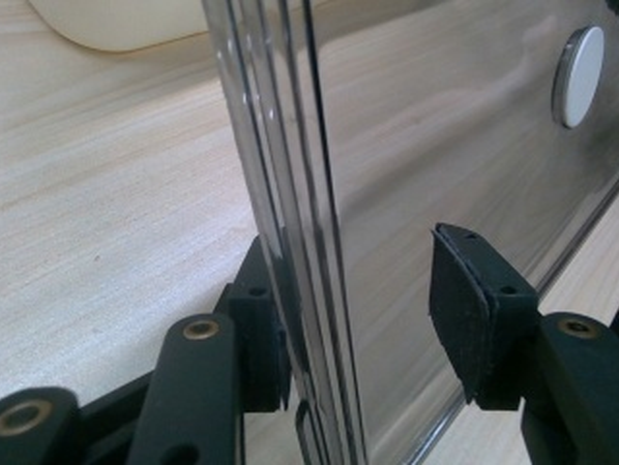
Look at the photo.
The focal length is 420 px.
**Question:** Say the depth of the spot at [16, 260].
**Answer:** 5.3 inches

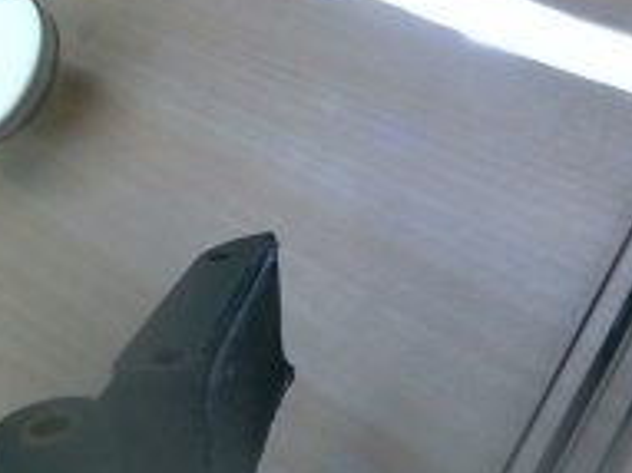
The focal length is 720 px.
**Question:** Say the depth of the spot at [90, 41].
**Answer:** 7.3 inches

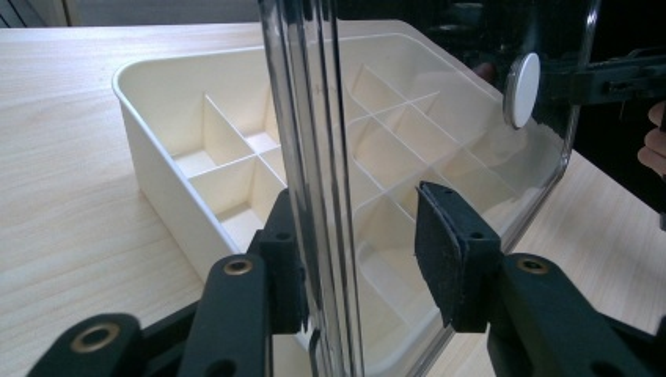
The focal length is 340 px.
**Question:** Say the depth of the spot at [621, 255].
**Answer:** 14.3 inches

